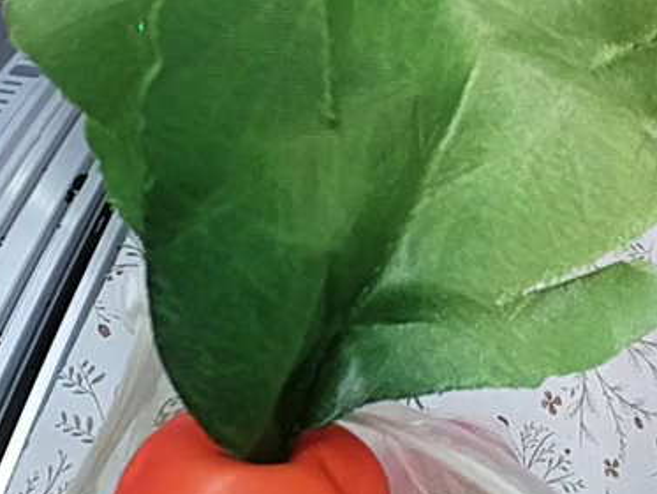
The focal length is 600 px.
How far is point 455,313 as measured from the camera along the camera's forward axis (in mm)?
67

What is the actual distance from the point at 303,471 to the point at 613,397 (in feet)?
1.086

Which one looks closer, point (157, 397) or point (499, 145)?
point (499, 145)

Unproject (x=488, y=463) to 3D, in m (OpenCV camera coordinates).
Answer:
(0.086, 0.111, 0.294)

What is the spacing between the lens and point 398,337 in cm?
6.7

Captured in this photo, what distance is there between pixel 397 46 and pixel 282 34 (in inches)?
0.48

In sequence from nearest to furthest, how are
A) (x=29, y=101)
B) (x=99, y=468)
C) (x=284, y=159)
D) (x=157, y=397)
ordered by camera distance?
1. (x=284, y=159)
2. (x=99, y=468)
3. (x=157, y=397)
4. (x=29, y=101)

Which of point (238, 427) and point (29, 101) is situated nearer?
point (238, 427)

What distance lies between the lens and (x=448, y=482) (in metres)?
0.282

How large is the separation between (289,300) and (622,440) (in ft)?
1.099

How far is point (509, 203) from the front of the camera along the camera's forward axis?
6.4 cm

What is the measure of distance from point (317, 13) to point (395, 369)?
1.54 inches

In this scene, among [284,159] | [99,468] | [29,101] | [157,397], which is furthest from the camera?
[29,101]

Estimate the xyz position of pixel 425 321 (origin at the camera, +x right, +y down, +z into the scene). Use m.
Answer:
(0.011, 0.008, 0.067)

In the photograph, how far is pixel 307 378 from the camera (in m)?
0.066

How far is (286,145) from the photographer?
5.6cm

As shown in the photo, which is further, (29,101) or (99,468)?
(29,101)

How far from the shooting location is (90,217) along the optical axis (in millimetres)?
347

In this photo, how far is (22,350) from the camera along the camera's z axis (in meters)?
0.288

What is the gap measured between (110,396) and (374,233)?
0.260 meters

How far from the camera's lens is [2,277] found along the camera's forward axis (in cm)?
30.9

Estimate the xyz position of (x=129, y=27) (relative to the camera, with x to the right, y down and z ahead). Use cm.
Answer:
(-1.9, -2.2, 5.4)
